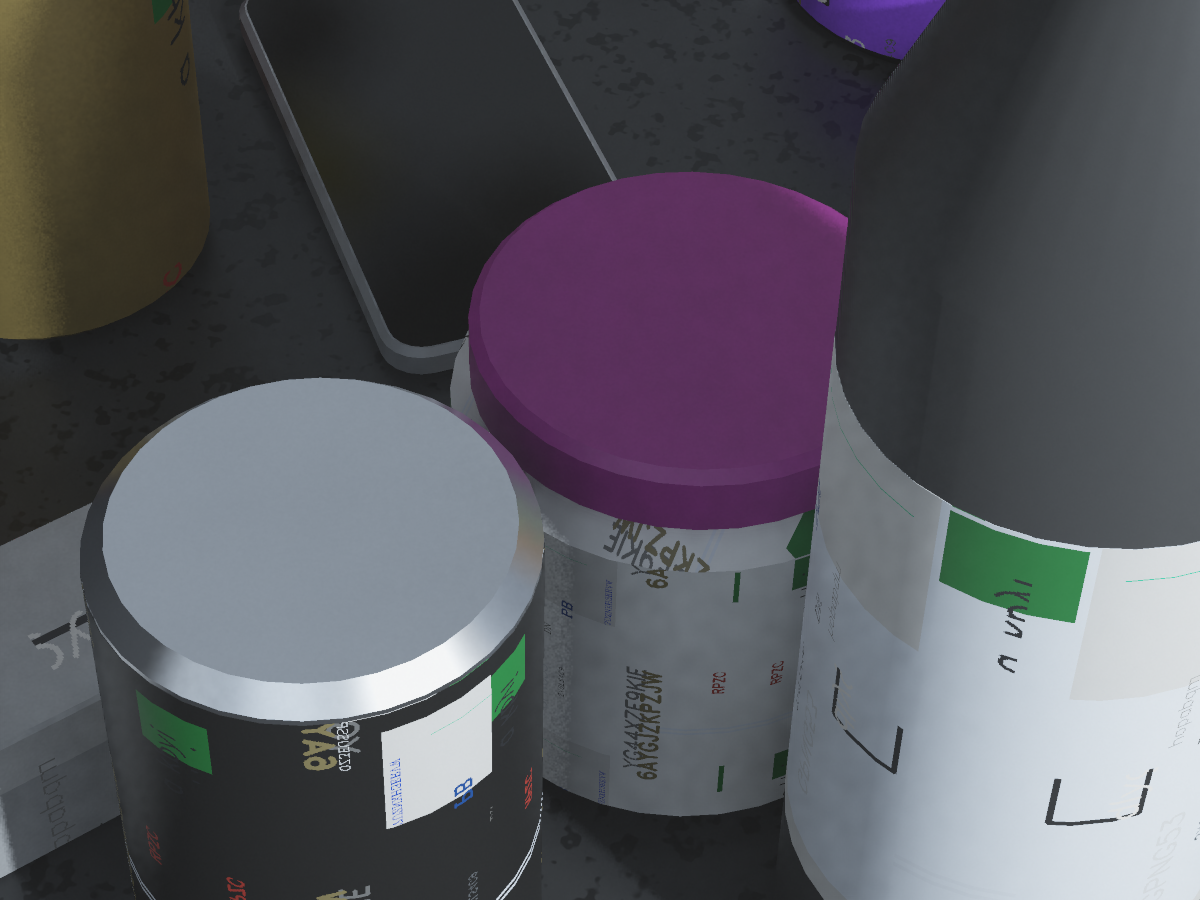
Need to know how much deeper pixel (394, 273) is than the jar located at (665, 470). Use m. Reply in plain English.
About 0.162m.

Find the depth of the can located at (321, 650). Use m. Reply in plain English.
Close to 0.427m.

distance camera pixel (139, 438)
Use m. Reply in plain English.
I'd estimate 0.611m.

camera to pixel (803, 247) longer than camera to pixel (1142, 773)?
Yes

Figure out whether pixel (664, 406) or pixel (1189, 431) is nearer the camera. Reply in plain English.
It's pixel (1189, 431).

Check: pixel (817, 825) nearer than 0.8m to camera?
Yes

